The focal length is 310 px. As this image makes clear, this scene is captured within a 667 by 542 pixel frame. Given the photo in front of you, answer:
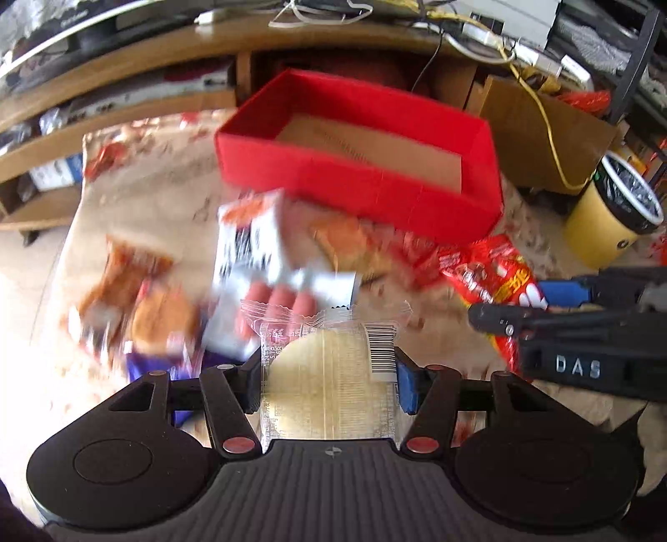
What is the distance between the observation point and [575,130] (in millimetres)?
466

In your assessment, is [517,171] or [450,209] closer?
[450,209]

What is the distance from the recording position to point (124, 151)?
35.9cm

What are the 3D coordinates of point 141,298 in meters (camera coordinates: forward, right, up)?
(0.207, -0.146, -0.014)

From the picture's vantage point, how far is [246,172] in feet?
0.979

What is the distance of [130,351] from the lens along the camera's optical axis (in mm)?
188

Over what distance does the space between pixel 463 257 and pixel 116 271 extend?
275 millimetres

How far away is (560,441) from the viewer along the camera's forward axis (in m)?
0.051

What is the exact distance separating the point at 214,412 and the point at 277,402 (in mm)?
53

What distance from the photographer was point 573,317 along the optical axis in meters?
0.095

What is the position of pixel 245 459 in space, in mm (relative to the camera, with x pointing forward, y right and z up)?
(57, -19, -38)

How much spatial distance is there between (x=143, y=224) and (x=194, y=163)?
0.364 feet

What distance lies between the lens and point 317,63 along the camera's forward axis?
0.440 metres

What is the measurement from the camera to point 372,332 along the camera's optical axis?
135 millimetres

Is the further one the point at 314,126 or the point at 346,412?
the point at 314,126

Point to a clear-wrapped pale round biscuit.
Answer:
(329, 387)

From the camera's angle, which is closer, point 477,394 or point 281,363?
point 477,394

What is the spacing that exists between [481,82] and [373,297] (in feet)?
1.763
